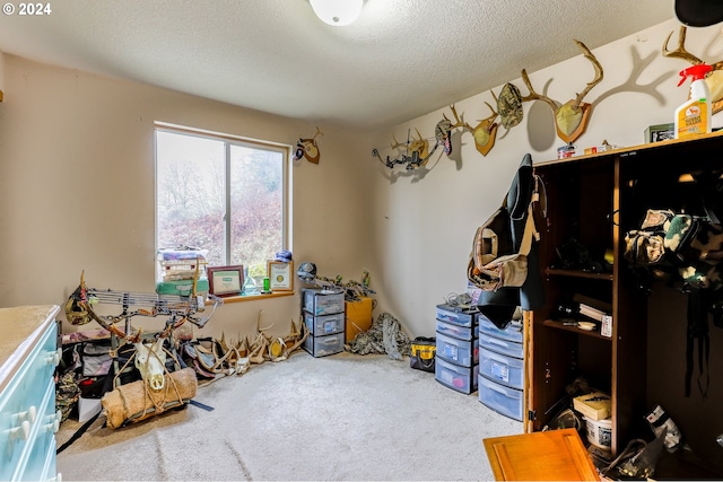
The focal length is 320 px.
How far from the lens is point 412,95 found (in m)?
2.94

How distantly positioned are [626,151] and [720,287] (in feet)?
2.32

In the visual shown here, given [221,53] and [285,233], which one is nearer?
[221,53]

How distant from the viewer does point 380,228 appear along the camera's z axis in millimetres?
4090

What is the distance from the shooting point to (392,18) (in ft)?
6.07

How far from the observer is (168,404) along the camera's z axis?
2.26 meters

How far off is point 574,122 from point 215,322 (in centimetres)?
349

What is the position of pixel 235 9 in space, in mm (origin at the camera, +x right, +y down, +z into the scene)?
(-699, -1285, 1778)

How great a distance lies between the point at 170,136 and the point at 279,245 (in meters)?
1.53

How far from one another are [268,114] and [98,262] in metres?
2.10

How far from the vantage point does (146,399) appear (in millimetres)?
2191

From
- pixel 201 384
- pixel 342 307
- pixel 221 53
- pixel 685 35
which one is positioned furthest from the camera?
pixel 342 307

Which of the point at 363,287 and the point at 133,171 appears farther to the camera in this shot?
the point at 363,287

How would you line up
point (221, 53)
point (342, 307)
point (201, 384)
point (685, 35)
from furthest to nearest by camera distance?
1. point (342, 307)
2. point (201, 384)
3. point (221, 53)
4. point (685, 35)

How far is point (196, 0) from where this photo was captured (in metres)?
1.70

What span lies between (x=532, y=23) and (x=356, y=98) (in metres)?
1.54

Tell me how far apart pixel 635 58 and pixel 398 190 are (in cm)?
228

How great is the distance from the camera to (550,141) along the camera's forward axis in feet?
8.02

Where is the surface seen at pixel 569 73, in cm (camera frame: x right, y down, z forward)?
(151, -121, 231)

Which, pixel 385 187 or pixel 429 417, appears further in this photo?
pixel 385 187

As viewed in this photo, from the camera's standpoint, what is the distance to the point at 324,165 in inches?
155

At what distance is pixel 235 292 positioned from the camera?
3338mm

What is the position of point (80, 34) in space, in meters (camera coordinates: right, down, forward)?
(-1.76, -1.30, 2.01)
